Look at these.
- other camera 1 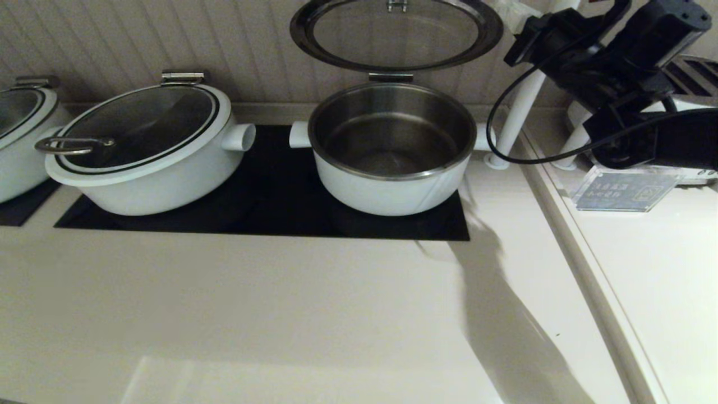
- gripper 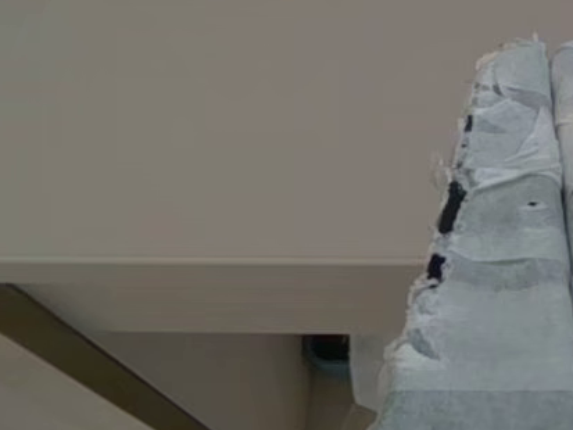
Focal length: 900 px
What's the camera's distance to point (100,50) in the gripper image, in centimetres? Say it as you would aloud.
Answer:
twenty-nine centimetres
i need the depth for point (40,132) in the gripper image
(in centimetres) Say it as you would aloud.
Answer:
twenty-eight centimetres
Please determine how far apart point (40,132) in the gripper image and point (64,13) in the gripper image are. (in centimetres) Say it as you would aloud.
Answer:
four centimetres
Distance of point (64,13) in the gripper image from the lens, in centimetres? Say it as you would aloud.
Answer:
thirty centimetres
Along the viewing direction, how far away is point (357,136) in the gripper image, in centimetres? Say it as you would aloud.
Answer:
twenty-six centimetres
